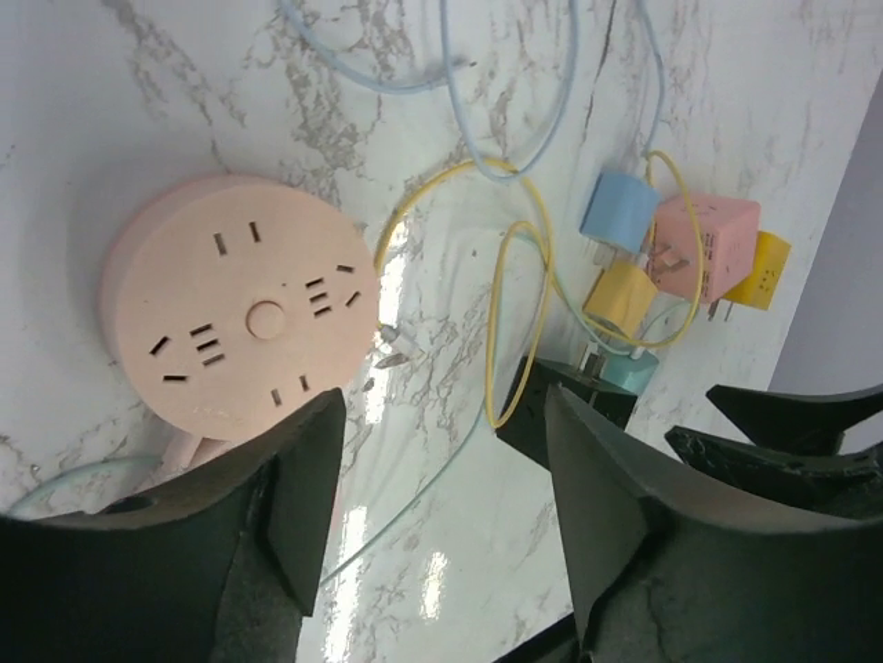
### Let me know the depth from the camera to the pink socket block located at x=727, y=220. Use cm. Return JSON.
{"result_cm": 36.7}

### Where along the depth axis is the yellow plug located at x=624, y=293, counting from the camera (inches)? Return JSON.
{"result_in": 14.6}

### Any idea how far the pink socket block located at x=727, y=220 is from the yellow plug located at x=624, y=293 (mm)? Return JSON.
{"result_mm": 86}

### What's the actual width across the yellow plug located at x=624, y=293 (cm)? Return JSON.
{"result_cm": 4.2}

